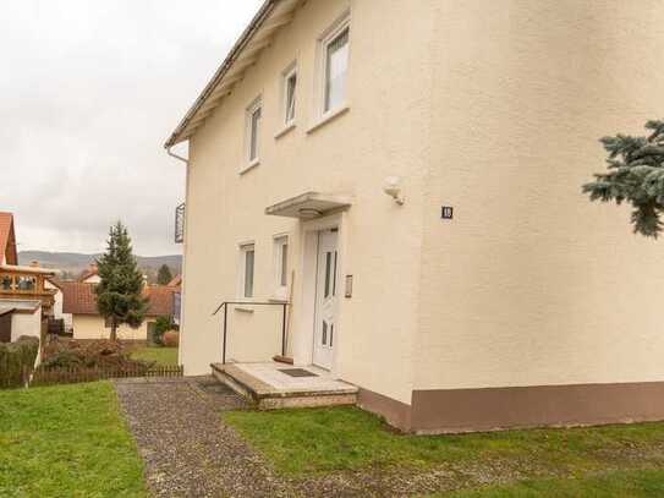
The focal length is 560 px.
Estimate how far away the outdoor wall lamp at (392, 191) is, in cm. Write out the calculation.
Endpoints: (390, 176), (398, 205)
Physical size ≈ 34.5 cm
Size in pixels = sqrt((398 - 390)^2 + (205 - 176)^2) = 30 px
Distance = focal length * physical size / size in pixels = 560 * 34.5 / 30 = 644.0 cm
